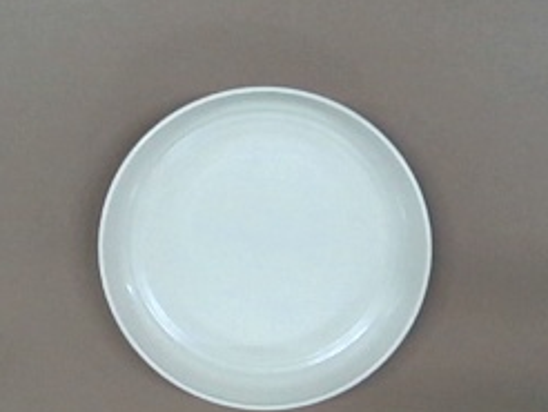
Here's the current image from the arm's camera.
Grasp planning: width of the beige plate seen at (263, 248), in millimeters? 200 mm
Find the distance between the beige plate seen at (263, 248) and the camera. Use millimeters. 534 mm
